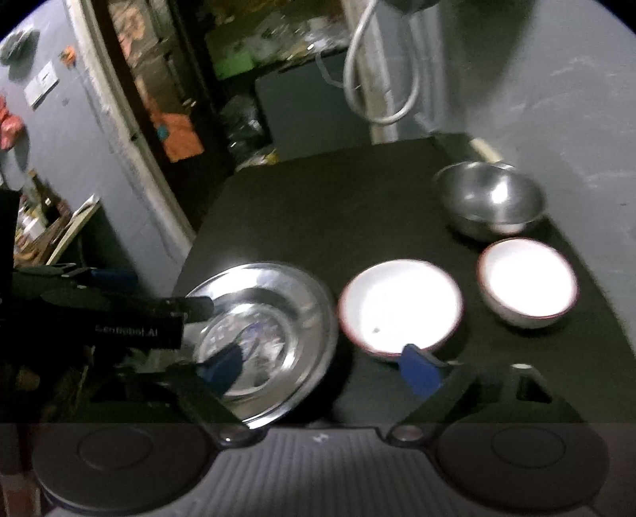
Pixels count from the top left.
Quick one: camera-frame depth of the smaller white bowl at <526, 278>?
21.6 centimetres
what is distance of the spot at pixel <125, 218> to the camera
86.7 centimetres
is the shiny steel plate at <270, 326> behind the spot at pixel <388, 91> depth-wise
Nope
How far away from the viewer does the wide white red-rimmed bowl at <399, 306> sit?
23.6 centimetres
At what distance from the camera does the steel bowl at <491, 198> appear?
28.7 centimetres
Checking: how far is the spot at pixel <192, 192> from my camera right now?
171.8 centimetres
